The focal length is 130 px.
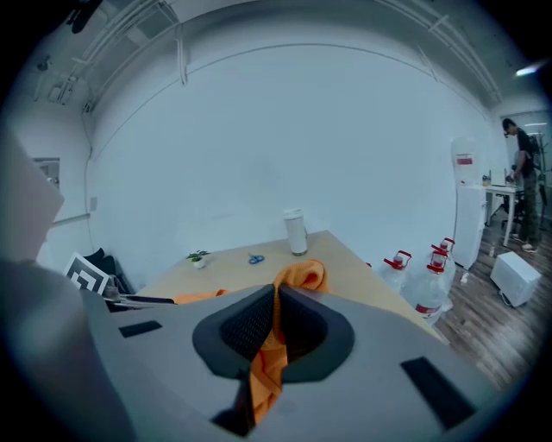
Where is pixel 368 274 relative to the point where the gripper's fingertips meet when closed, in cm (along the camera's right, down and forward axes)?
(27.6, 10.5, 21.3)

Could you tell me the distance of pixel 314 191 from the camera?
711mm

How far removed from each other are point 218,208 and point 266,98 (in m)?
0.726

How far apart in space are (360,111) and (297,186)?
0.659 m

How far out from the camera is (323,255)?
0.497m

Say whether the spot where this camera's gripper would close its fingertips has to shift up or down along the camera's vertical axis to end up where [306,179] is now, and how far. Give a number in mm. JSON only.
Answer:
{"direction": "up", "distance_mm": 282}

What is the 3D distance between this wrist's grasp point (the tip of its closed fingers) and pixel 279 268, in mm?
390

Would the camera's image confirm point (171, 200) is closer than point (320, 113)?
No

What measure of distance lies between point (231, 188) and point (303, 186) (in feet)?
1.348

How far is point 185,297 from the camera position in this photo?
345 mm

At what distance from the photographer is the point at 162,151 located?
0.685 meters

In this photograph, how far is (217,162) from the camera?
2.291 ft

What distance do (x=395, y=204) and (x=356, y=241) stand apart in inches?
15.05

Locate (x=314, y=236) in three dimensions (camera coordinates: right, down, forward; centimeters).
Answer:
(21.1, 8.9, 70.9)

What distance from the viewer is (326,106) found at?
1.991 ft

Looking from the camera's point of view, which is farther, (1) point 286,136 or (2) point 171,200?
(2) point 171,200

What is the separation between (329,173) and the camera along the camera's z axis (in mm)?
688

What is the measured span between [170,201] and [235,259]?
0.633 m

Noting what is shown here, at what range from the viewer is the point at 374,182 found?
682 mm

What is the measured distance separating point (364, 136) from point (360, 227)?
567 millimetres

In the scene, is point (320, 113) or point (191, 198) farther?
point (191, 198)

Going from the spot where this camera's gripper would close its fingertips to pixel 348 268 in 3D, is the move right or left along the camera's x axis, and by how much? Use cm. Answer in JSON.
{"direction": "right", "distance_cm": 24.1}

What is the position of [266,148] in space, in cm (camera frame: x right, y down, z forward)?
(-5.8, -40.3, 67.4)

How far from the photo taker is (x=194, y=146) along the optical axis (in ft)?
2.228

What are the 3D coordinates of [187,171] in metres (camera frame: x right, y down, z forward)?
(-0.568, -0.312, 0.713)
